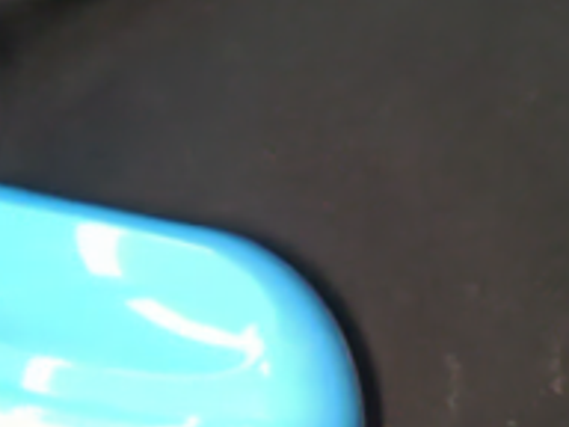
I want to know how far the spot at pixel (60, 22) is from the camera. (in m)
0.344 meters.
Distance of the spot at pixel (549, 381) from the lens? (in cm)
28.4 centimeters.
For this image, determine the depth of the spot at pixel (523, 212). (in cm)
29.3 centimeters.
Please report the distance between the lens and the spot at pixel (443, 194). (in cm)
30.1 centimeters.
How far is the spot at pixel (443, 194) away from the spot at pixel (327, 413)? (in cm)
5.6 centimeters.
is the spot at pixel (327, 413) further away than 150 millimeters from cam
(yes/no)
Yes.
